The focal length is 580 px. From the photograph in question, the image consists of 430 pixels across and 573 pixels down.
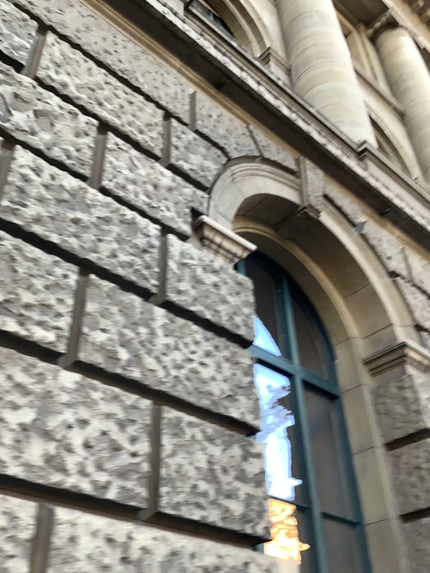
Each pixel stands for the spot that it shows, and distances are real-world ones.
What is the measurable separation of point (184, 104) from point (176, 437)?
2.44m

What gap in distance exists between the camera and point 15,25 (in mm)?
3080

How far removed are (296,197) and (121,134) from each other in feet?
6.08

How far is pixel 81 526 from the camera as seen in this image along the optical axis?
6.44ft

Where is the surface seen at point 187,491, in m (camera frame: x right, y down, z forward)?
(-0.11, 0.84, 2.39)

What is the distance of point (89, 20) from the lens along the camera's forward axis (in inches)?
144

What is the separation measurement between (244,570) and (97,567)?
74 centimetres

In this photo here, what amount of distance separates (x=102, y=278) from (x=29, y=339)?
0.54 meters

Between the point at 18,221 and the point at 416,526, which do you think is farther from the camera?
the point at 416,526

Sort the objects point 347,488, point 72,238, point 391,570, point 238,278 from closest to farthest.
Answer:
point 72,238, point 238,278, point 391,570, point 347,488

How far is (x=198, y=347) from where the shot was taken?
2.89 metres

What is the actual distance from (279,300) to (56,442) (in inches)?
118

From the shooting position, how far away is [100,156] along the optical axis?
10.0 feet

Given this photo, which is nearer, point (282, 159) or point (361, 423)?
point (361, 423)

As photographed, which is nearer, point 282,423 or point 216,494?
point 216,494

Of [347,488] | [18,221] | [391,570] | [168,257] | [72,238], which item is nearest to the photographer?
[18,221]

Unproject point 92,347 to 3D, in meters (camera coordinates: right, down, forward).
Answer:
(-0.51, 0.25, 2.41)

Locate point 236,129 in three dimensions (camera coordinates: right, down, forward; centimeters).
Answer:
(16, -119, 441)

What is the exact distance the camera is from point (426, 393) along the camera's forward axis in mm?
4249

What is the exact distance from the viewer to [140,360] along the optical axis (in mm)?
2562

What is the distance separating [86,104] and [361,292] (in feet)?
9.13

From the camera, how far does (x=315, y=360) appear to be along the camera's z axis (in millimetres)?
4892

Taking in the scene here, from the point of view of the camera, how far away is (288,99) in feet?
16.5
